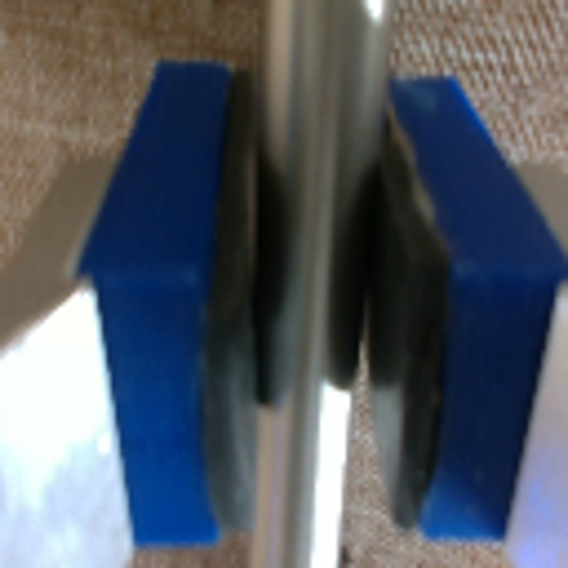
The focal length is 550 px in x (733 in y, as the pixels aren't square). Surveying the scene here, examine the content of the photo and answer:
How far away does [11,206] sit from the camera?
248mm

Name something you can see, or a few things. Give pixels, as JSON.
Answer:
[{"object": "drawer handle", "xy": [317, 135]}]
